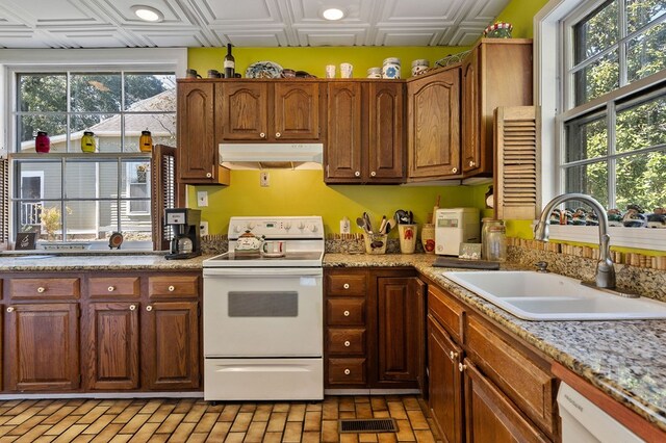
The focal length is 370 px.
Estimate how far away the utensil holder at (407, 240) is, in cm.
285.0
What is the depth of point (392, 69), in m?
2.730
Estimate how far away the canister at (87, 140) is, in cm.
302.7
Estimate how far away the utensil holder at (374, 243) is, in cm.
283.4
